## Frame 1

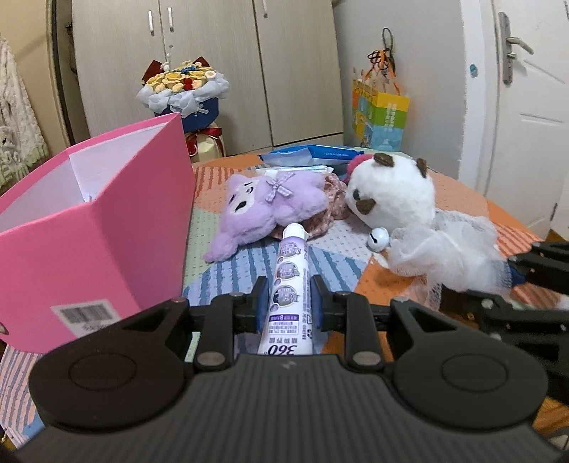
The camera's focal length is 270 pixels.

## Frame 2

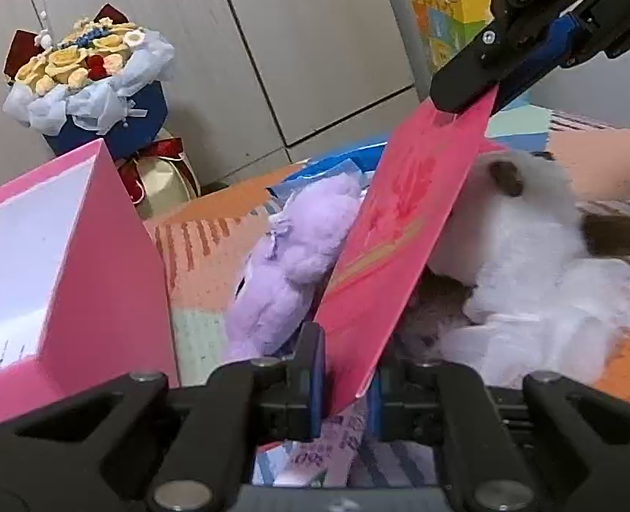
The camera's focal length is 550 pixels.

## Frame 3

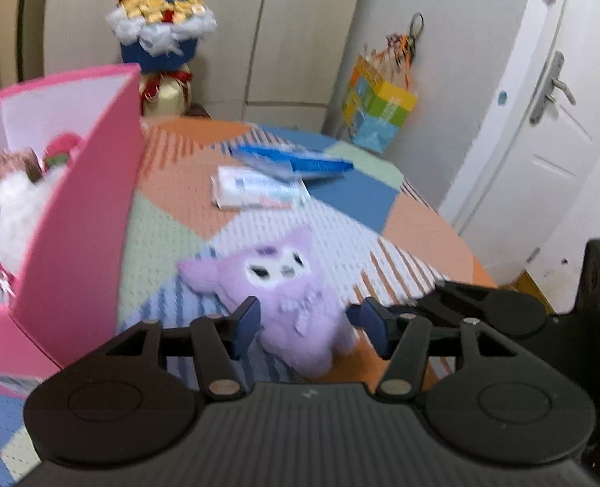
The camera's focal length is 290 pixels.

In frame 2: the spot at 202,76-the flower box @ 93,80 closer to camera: the flower box @ 93,80
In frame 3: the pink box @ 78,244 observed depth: 11.0 cm
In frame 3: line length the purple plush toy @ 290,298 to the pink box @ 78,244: 12.1 cm
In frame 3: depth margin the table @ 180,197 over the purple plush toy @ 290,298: 9.4 cm
